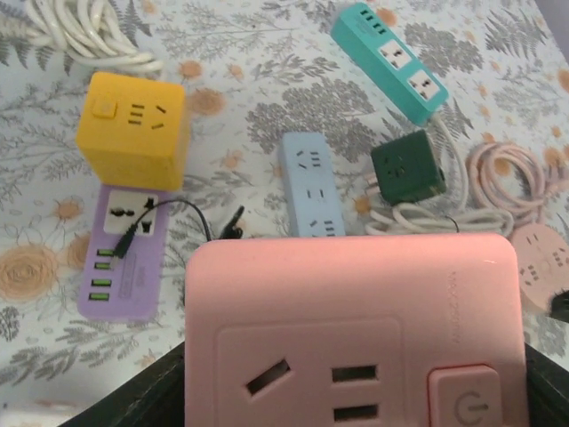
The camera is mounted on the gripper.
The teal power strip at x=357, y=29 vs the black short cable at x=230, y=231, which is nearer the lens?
The black short cable
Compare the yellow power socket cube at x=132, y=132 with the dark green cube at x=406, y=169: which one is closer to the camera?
The yellow power socket cube
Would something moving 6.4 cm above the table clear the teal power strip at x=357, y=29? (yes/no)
Yes
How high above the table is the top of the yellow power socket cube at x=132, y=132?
9.3 cm
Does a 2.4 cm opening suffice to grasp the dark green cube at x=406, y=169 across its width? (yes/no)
No
